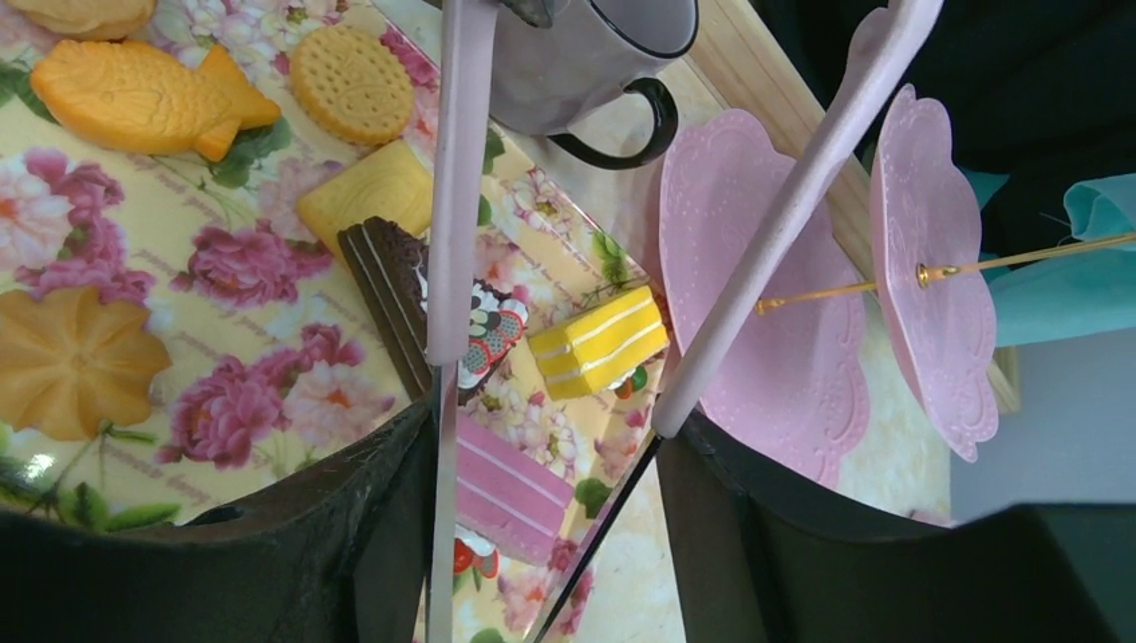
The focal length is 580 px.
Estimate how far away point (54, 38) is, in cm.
17.3
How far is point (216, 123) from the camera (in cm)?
18.5
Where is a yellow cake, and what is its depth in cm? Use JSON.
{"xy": [590, 351], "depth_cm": 25.5}
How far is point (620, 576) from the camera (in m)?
0.282
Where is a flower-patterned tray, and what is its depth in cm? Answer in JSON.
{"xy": [176, 231], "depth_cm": 18.4}
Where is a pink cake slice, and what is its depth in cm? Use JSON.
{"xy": [515, 496], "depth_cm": 21.6}
